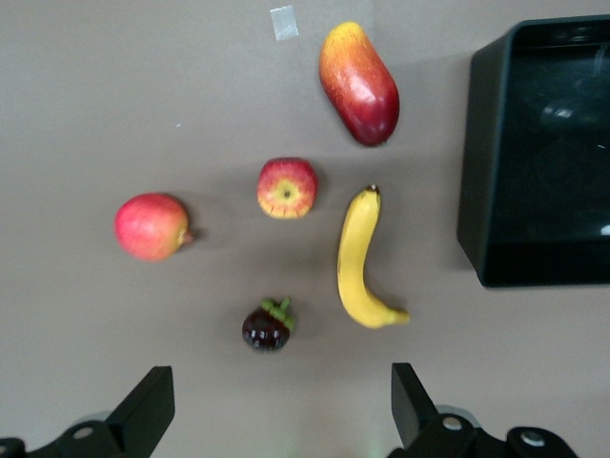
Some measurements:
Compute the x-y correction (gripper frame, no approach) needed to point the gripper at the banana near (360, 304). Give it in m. In the tool frame, pointing the fingers straight at the banana near (360, 304) calls for a shift of 0.075 metres to the right and 0.052 metres down.
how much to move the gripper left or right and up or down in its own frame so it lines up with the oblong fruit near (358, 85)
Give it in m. You'd move 0.059 metres to the right and 0.187 metres up.
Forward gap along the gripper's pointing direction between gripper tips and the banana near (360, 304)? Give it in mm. Still 290 millimetres.
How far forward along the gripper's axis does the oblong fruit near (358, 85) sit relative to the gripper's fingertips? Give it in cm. Approx. 20.9 centimetres.
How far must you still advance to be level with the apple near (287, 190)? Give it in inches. I'd say 9.0 inches.
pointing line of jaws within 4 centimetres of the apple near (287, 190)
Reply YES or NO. NO
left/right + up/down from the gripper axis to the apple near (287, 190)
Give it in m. To center the apple near (287, 190) on the tool axis, the gripper moves 0.012 metres to the left and 0.087 metres up.
